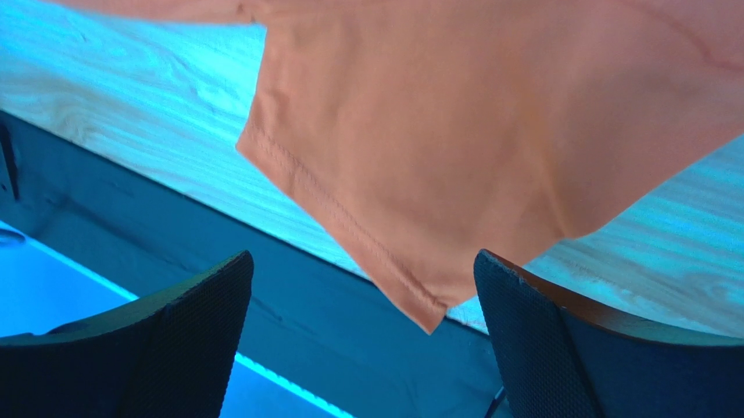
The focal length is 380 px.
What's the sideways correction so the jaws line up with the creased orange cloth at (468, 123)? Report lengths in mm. 46 mm to the right
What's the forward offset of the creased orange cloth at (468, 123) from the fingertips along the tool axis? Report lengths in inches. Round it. 2 in
